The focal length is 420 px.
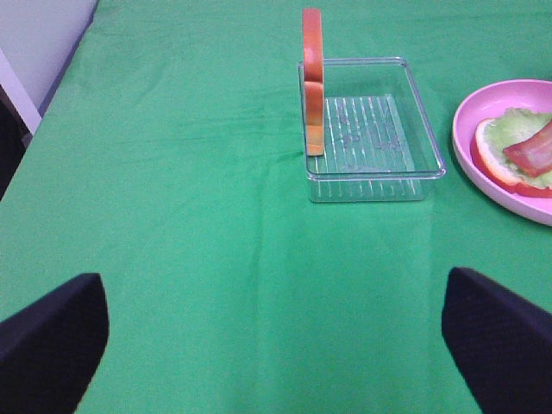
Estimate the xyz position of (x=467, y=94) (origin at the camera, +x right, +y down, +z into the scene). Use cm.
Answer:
(24.9, -12.1, 55.4)

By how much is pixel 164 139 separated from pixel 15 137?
266 mm

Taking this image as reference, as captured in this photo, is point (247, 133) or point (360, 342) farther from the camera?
point (247, 133)

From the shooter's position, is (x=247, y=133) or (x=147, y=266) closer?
(x=147, y=266)

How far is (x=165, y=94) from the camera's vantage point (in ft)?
1.873

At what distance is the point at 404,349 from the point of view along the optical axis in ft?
1.153

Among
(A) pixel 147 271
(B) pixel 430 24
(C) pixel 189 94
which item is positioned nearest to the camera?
(A) pixel 147 271

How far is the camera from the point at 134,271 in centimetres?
40.3

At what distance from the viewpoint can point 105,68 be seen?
0.612 m

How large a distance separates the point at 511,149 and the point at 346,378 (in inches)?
11.14

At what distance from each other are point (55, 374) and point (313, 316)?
0.296m

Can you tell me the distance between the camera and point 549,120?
0.474 meters

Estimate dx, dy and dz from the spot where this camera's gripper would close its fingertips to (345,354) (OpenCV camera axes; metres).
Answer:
(0.058, 0.104, 0.229)

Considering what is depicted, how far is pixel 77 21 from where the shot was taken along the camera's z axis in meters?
0.686

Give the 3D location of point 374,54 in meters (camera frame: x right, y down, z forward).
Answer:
(0.145, -0.192, 0.617)

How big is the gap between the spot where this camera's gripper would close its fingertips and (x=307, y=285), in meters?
0.276

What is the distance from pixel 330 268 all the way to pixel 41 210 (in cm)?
30.6

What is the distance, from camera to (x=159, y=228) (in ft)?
1.420

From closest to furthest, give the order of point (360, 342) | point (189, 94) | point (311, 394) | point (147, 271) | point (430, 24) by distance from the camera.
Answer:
point (311, 394), point (360, 342), point (147, 271), point (189, 94), point (430, 24)

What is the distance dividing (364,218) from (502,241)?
5.16 inches

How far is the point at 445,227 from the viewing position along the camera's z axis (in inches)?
16.76

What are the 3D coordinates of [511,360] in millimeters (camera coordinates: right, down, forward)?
(50, 37, 92)

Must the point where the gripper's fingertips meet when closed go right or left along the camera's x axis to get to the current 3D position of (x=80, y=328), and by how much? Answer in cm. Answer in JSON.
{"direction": "left", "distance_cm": 4.7}

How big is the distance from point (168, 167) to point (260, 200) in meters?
0.116

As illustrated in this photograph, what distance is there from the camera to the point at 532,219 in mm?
414

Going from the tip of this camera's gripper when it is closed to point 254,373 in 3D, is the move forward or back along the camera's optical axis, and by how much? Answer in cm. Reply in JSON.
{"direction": "forward", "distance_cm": 22.2}

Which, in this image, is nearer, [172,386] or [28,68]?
[172,386]
